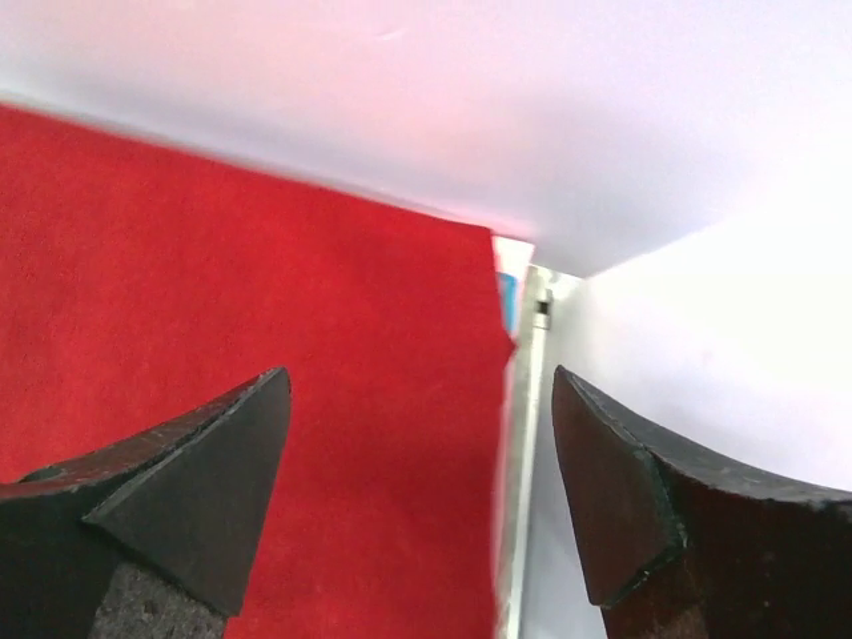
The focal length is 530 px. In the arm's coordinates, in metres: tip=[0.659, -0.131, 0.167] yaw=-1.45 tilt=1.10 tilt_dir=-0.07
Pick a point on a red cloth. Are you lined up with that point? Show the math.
Red cloth: pixel (167, 276)
Where the gripper would land, going straight down: (348, 396)
Gap right in the image: about -0.083 m
Gap up in the image: about 0.049 m
Image right, in the arm's axes = (cos(yaw), sin(yaw)) = (cos(-1.45), sin(-1.45)) = (0.121, -0.993)
Image up, in the arm's axes = (-sin(yaw), cos(yaw)) = (0.993, 0.121)
Move = gap right * image right + gap up * image up = -0.083 * (0.121, -0.993) + 0.049 * (0.993, 0.121) = (0.039, 0.088) m
Goal = tip + move = (0.659, -0.131) + (0.039, 0.088) = (0.698, -0.043) m
Distance to move = sqrt(0.039^2 + 0.088^2) = 0.096 m
Lined up (within 0.02 m)? 0.096 >= 0.02, so no
